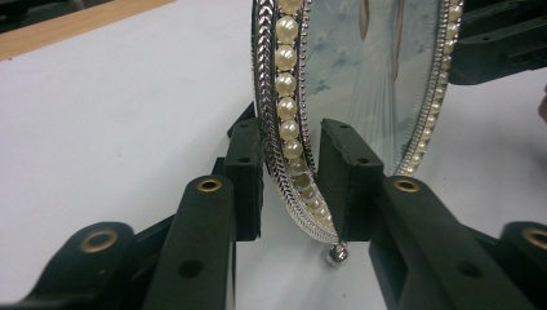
Can you tell how much farther the camera is from pixel (x=221, y=122) than from pixel (x=404, y=296)?
[A] 0.242 meters
[B] 0.163 meters
[B] 0.163 meters
How far from the camera would you say pixel (x=346, y=92) is?
[A] 0.205 meters
[B] 0.604 meters
[C] 0.120 meters
[D] 0.352 meters
[C] 0.120 meters
If I'm looking through this camera, how far away is pixel (x=351, y=97)?
[A] 0.242 meters
[B] 0.339 meters
[C] 0.172 meters
[D] 0.123 meters
[D] 0.123 meters
From where the camera sits, does pixel (x=465, y=80) lie nearer than pixel (x=413, y=208)?
[A] No
[B] Yes
[A] No
How far back from the lens is pixel (x=54, y=82)?
[A] 0.237 meters
[B] 0.410 meters
[C] 0.708 meters
[D] 0.137 meters
[A] 0.237 meters
What distance separates pixel (x=351, y=97) from pixel (x=413, y=208)?
[A] 0.042 meters
[B] 0.068 meters
[B] 0.068 meters
How distant is pixel (x=404, y=296) from pixel (x=54, y=82)?
[A] 0.293 meters
[B] 0.549 meters
[C] 0.157 meters
[D] 1.026 meters
[A] 0.293 meters
